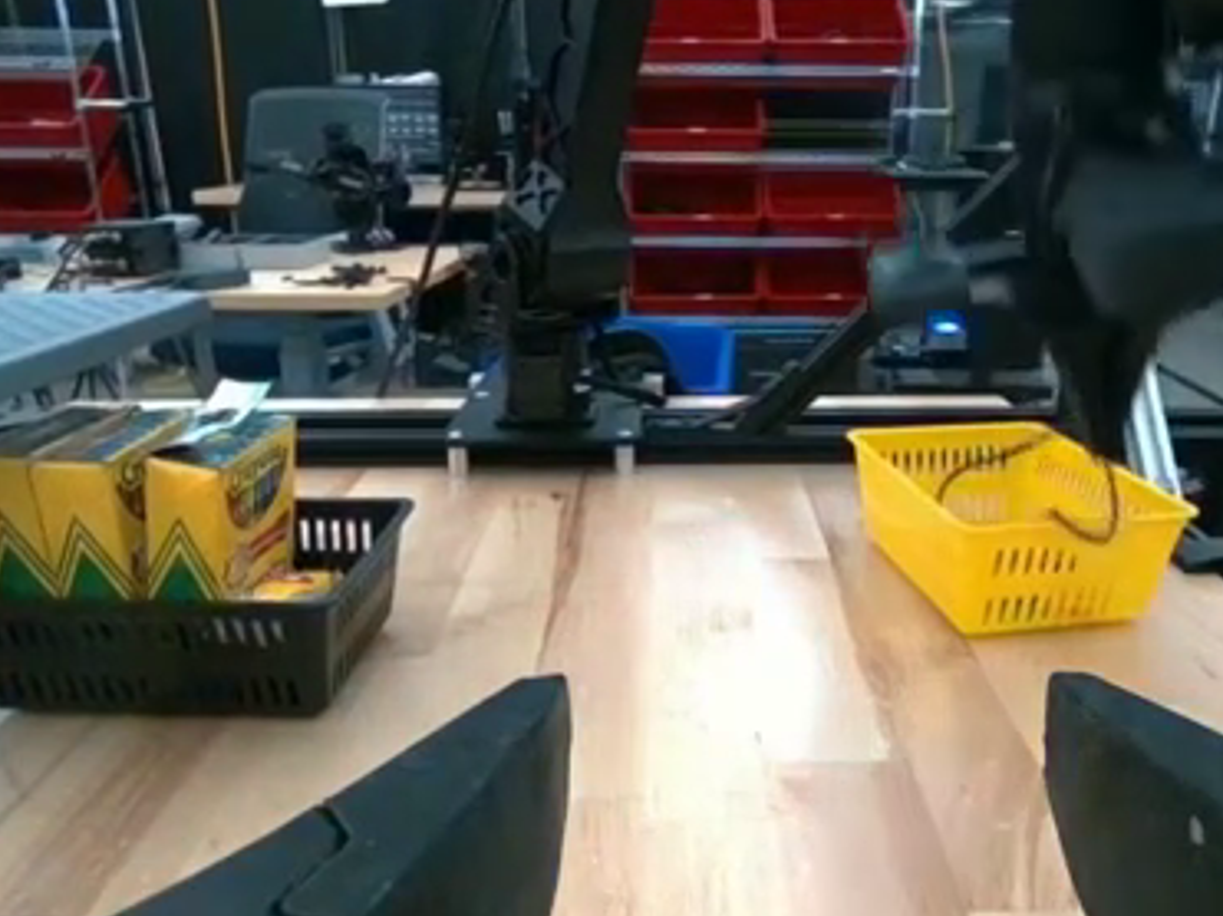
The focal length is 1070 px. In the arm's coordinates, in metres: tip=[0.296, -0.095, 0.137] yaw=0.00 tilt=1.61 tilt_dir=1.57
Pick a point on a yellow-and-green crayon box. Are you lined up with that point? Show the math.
Yellow-and-green crayon box: at (222, 479)
Going straight down, the gripper lands: below the image
Error right in the image ≈ -0.185 m
Error up in the image ≈ 0.265 m
Image right, in the arm's axes = (cos(yaw), sin(yaw)) = (cos(0.00), sin(0.00)) = (1.000, 0.000)
Image up, in the arm's axes = (-sin(yaw), cos(yaw)) = (0.000, 1.000)
Move = error right · image right + error up · image up = -0.185 · (1.000, 0.000) + 0.265 · (0.000, 1.000) = (-0.185, 0.265) m
Target = tip + move = (0.296, -0.095) + (-0.185, 0.265) = (0.111, 0.170) m
Length of the move = √((-0.185)² + 0.265²) = 0.323 m
Lined up (within 0.02 m)? 0.323 ≥ 0.02, so no
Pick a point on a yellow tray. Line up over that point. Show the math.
Yellow tray: at (1013, 571)
Going straight down, the gripper lands: below the image
Error right in the image ≈ 0.117 m
Error up in the image ≈ 0.334 m
Image right, in the arm's axes = (cos(yaw), sin(yaw)) = (cos(0.00), sin(0.00)) = (1.000, 0.000)
Image up, in the arm's axes = (-sin(yaw), cos(yaw)) = (0.000, 1.000)
Move = error right · image right + error up · image up = 0.117 · (1.000, 0.000) + 0.334 · (0.000, 1.000) = (0.117, 0.334) m
Target = tip + move = (0.296, -0.095) + (0.117, 0.334) = (0.413, 0.239) m
Length of the move = √(0.117² + 0.334²) = 0.354 m
Already lined up (within 0.02 m)? 0.354 ≥ 0.02, so no
